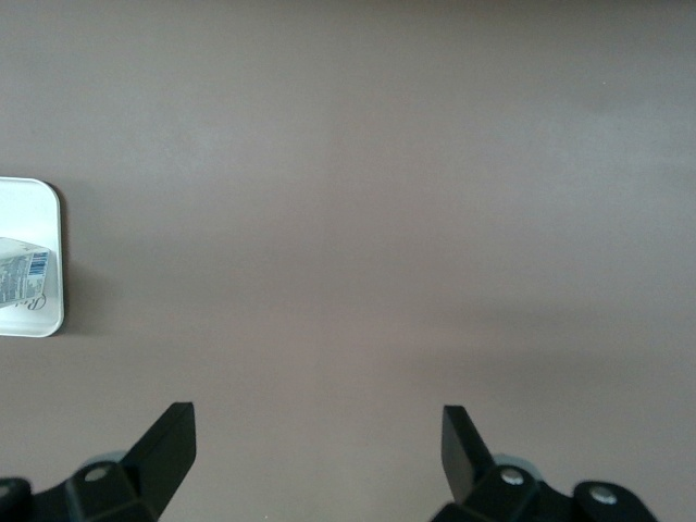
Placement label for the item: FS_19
Find the depth of the tray located at (x=44, y=315). Answer in cm. No need to be exact. Answer in a sentence.
In camera coordinates, the tray located at (x=44, y=315) has a depth of 58 cm.

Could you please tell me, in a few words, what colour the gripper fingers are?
Black.

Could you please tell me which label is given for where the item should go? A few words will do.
FS_19

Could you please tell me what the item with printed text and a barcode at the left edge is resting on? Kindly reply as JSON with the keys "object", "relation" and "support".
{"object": "item with printed text and a barcode", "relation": "on", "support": "white tray"}

From this vantage point, how far off is the spot at pixel (x=377, y=237)? Answer in cm. No need to be exact. Tell me briefly.
The depth of the spot at pixel (x=377, y=237) is 57 cm.

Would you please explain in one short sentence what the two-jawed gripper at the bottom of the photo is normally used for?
It is normally used for grasping and holding objects.

Which of the spot at pixel (x=524, y=483) and the spot at pixel (x=321, y=336) is at the front, depth-wise? Answer in a sentence.
Between the spot at pixel (x=524, y=483) and the spot at pixel (x=321, y=336), the one closer to the camera is the spot at pixel (x=524, y=483).

